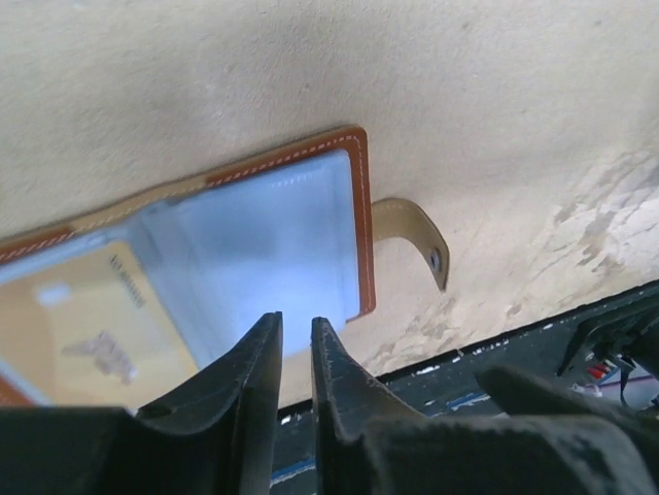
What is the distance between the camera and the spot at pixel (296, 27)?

13.1 cm

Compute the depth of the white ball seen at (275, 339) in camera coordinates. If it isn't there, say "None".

None

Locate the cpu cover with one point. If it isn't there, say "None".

None

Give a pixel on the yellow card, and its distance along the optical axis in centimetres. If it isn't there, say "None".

(73, 330), 15.2 cm

